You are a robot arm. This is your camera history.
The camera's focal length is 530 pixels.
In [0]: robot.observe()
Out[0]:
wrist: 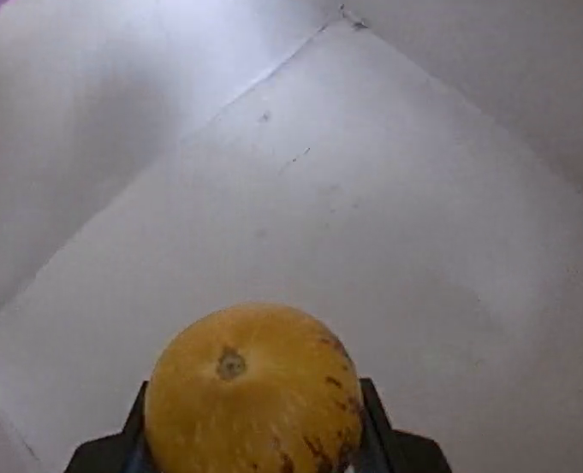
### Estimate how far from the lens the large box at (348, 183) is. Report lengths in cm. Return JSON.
{"answer_cm": 20.8}

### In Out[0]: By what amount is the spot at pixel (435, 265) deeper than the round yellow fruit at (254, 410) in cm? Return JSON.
{"answer_cm": 11.7}

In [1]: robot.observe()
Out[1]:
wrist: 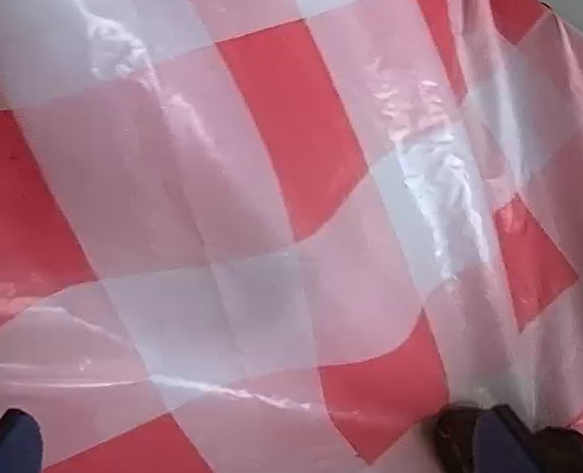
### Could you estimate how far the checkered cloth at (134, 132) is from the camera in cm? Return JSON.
{"answer_cm": 12.1}

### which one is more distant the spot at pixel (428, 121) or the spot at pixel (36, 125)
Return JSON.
{"answer": "spot at pixel (428, 121)"}

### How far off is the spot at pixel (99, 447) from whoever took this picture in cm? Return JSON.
{"answer_cm": 13.8}

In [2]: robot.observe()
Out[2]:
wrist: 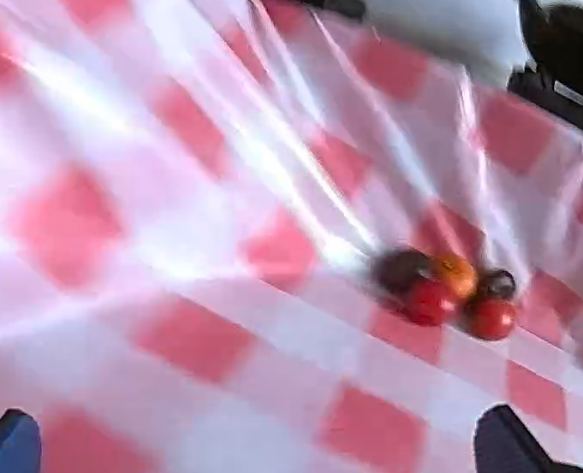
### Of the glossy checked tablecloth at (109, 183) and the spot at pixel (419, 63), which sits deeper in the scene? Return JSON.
{"answer": "spot at pixel (419, 63)"}

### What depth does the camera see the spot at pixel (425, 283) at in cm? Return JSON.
{"answer_cm": 37.9}

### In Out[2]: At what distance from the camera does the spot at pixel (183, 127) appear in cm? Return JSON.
{"answer_cm": 30.6}

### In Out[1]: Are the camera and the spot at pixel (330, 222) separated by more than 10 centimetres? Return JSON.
{"answer": true}

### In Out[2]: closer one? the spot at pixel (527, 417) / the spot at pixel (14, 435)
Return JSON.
{"answer": "spot at pixel (14, 435)"}

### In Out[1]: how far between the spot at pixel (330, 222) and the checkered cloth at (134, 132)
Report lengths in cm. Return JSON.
{"answer_cm": 6.8}

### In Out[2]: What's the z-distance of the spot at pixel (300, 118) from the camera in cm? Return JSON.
{"answer_cm": 42.4}

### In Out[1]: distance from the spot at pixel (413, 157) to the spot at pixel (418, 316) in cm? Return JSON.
{"answer_cm": 5.9}

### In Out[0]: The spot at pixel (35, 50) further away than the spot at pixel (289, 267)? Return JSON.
{"answer": false}

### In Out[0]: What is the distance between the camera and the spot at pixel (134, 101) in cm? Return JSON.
{"answer_cm": 18.8}

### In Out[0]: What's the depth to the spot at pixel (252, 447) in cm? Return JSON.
{"answer_cm": 7.7}

